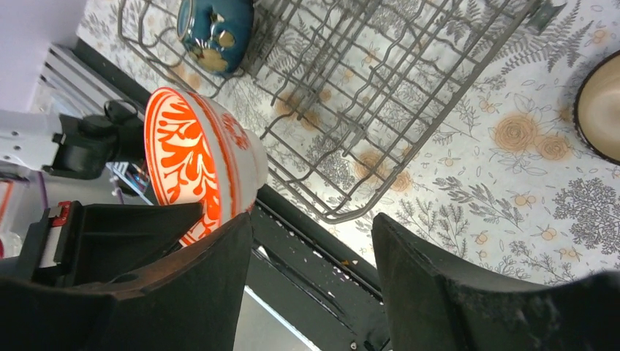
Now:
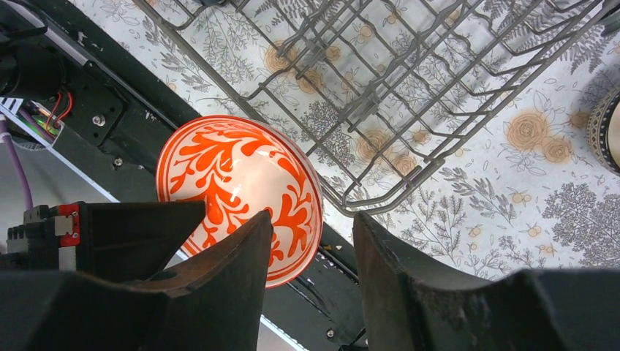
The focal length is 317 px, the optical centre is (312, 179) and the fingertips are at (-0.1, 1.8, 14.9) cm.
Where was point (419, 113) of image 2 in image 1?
[402, 131]
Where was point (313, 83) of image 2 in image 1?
[311, 121]
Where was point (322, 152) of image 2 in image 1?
[318, 176]
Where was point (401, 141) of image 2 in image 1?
[390, 159]
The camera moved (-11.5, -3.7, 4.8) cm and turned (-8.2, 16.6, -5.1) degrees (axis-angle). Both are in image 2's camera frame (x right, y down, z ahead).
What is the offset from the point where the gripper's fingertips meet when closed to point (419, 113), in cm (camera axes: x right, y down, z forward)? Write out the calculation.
Same point in image 1: (402, 131)
Lens distortion: small
Corrected for the turn = (402, 131) rotated by (8.2, -16.6, 5.1) degrees = (315, 90)
Parallax in x = 315 − 419 = -104 px
Pixels from centre = 315 − 312 = 3 px
Depth = (focal length × move right − pixels from centre × move ahead) / parallax = (317 × (-11.5) − 3 × 4.8) / (-104) = (-3645.5 − 14.4) / (-104) = -3659.9 / (-104) = 35.2 cm
Right of the camera = (x − centre x) × depth / focal length = (419 − 312) × 35.2 / 317 = 11.9 cm
Down from the camera = (y − centre y) × depth / focal length = (113 − 179) × 35.2 / 317 = -7.3 cm
Offset = (right, down, depth) − fingertips = (11.9, -7.3, 35.2) − (-0.1, 1.8, 14.9) = (12.0, -9.1, 20.3) cm
Between the fingers? no
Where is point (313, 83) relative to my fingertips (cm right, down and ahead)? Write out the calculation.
Same point in image 1: (311, 121)
Lens distortion: small
Corrected for the turn = (311, 121) rotated by (8.2, -16.6, 5.1) degrees = (222, 64)
Parallax in x = 222 − 313 = -91 px
Pixels from centre = 222 − 312 = -90 px
Depth = (focal length × move right − pixels from centre × move ahead) / parallax = (317 × (-11.5) − (-90) × 4.8) / (-91) = (-3645.5 − (-432)) / (-91) = -3213.5 / (-91) = 35.3 cm
Right of the camera = (x − centre x) × depth / focal length = (313 − 312) × 35.3 / 317 = 0.1 cm
Down from the camera = (y − centre y) × depth / focal length = (83 − 179) × 35.3 / 317 = -10.7 cm
Offset = (right, down, depth) − fingertips = (0.1, -10.7, 35.3) − (-0.1, 1.8, 14.9) = (0.2, -12.5, 20.4) cm
Between the fingers? no
